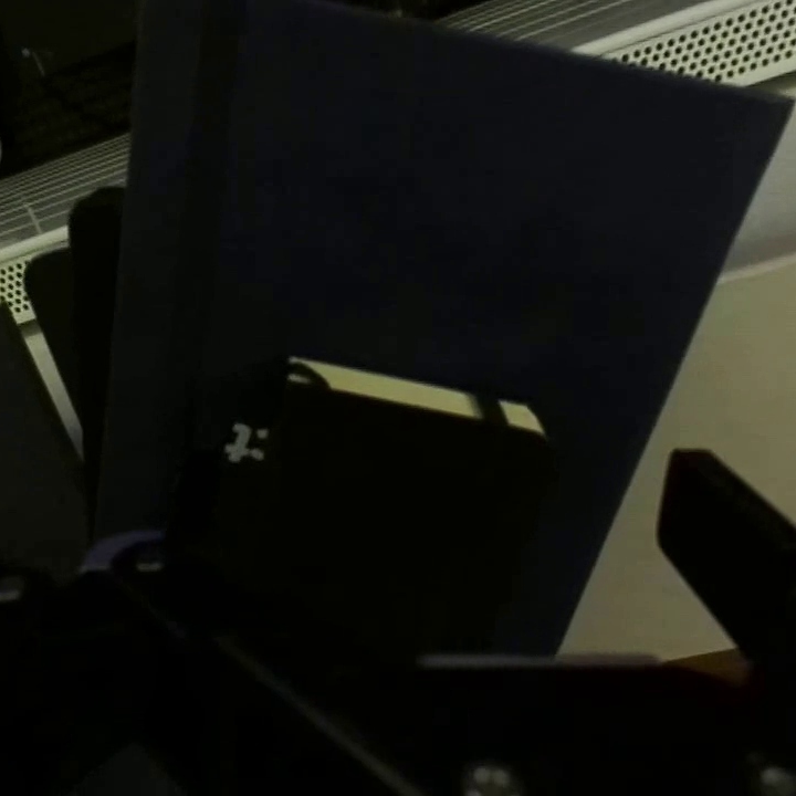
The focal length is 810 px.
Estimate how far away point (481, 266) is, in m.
0.190
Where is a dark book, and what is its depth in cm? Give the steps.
Location: (436, 206)
Opposite edges: (120, 265), (672, 377)
Span in pixels = sqrt((672 - 120)^2 + (377 - 265)^2) = 563 px
Actual span: about 13.8 cm
Distance from the camera = focal length * actual span / span in pixels = 810 * 13.8 / 563 = 19.9 cm
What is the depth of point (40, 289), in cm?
23.1
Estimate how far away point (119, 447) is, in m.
0.214
